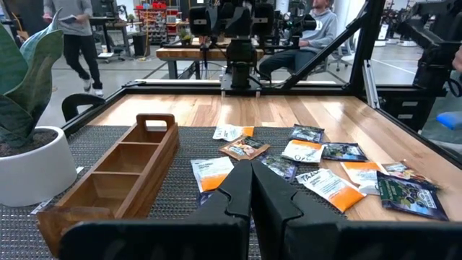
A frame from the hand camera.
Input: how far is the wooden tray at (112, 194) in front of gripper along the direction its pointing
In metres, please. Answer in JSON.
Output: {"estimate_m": 0.166}
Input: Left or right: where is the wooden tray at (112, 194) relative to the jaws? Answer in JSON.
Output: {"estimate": "left"}
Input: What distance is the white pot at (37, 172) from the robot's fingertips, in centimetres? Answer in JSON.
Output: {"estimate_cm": 32.7}
